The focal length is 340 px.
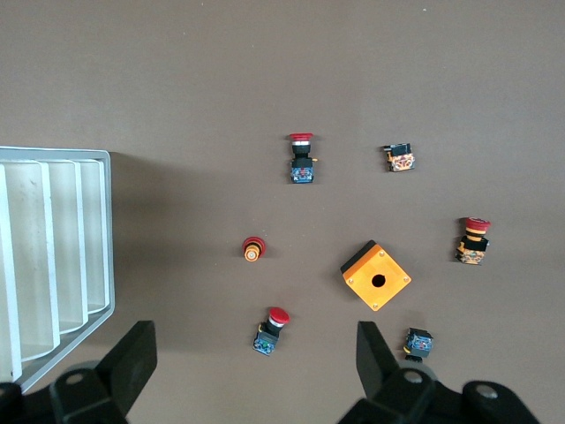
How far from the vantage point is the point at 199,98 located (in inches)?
21.51

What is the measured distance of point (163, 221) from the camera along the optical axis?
58.2cm

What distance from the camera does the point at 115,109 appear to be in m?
0.549

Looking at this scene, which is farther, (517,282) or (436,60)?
(517,282)

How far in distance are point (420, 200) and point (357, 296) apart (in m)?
0.197

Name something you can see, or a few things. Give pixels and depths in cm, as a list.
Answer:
- red-capped button (272,329): 58.6 cm

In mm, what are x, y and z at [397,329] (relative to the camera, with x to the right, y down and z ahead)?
(203, 205, 615)

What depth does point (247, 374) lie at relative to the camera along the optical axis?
63.2cm

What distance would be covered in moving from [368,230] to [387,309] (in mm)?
150

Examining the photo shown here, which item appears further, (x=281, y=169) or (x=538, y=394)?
(x=538, y=394)

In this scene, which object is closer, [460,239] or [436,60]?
[436,60]

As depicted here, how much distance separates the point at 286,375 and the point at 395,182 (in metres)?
0.401

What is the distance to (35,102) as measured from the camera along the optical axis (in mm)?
548

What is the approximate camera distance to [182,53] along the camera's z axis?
21.04 inches

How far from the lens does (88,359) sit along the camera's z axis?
628 millimetres

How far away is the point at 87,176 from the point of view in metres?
0.524

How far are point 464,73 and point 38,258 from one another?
2.190 feet

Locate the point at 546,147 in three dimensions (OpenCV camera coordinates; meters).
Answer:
(0.429, -0.113, 0.557)
